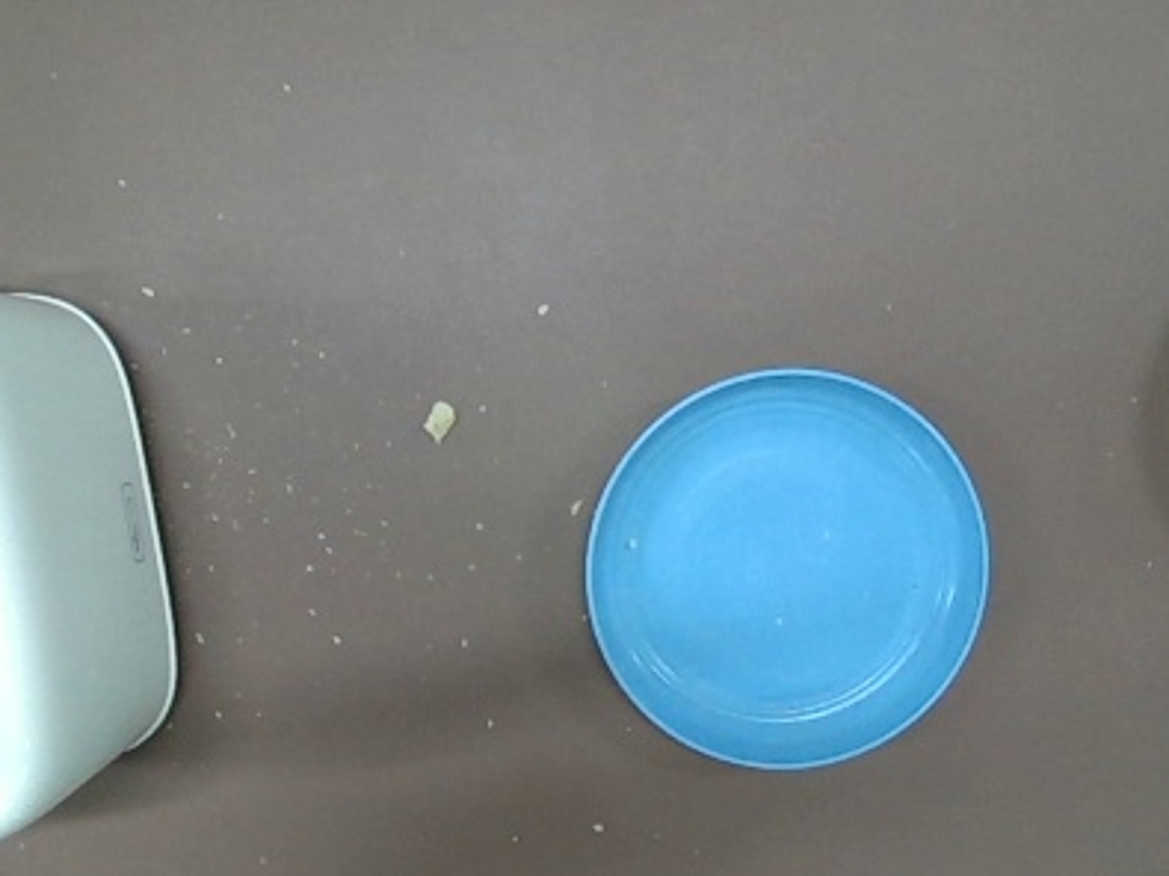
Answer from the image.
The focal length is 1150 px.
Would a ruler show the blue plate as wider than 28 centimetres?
no
